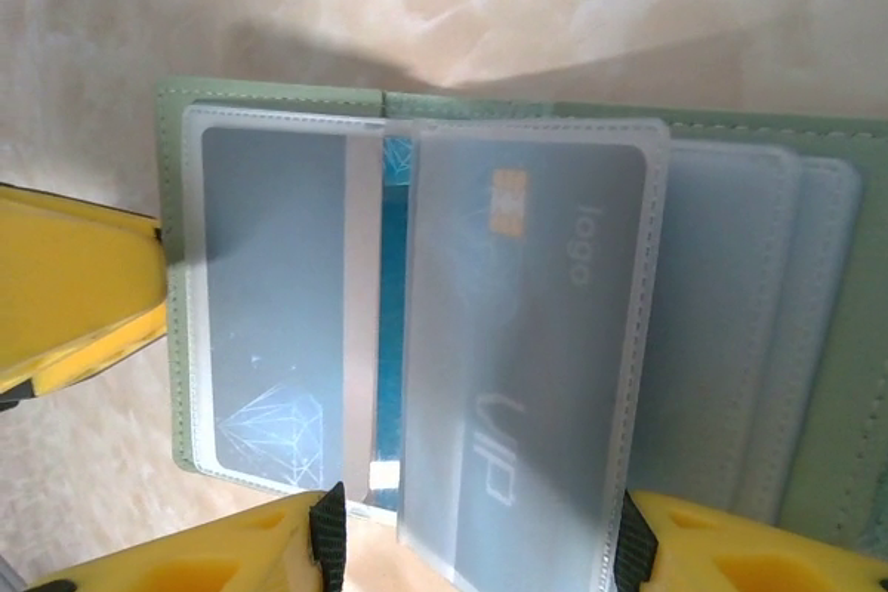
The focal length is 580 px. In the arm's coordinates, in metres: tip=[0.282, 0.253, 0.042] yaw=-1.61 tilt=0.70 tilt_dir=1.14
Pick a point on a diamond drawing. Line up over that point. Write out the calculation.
Diamond drawing: pixel (278, 432)
Where the gripper would land: (528, 482)
Error right in the picture ≈ -0.071 m
Error up in the picture ≈ -0.009 m (measured parallel to the ground, though from here the point appears above the landing spot)
Picture right, in the arm's axes = (cos(yaw), sin(yaw)) = (cos(-1.61), sin(-1.61)) = (-0.039, -0.999)
Picture up, in the arm's axes = (-sin(yaw), cos(yaw)) = (0.999, -0.039)
Move = error right × picture right + error up × picture up = -0.071 × (-0.039, -0.999) + (-0.009) × (0.999, -0.039) = (-0.006, 0.071) m
New position = tip + move = (0.282, 0.253) + (-0.006, 0.071) = (0.276, 0.324) m
Distance to move = √((-0.006)² + 0.071²) = 0.071 m
Lined up already (within 0.02 m)? 0.071 ≥ 0.02, so no
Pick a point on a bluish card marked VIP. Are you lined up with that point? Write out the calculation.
Bluish card marked VIP: pixel (518, 384)
Where the gripper would land: (528, 482)
Error right in the picture ≈ -0.002 m
Error up in the picture ≈ 0.018 m
Picture right, in the arm's axes = (cos(yaw), sin(yaw)) = (cos(-1.61), sin(-1.61)) = (-0.039, -0.999)
Picture up, in the arm's axes = (-sin(yaw), cos(yaw)) = (0.999, -0.039)
Move = error right × picture right + error up × picture up = -0.002 × (-0.039, -0.999) + 0.018 × (0.999, -0.039) = (0.018, 0.001) m
New position = tip + move = (0.282, 0.253) + (0.018, 0.001) = (0.300, 0.254) m
Distance to move = √(0.018² + 0.001²) = 0.018 m
Lined up (within 0.02 m)? 0.018 < 0.02, so yes
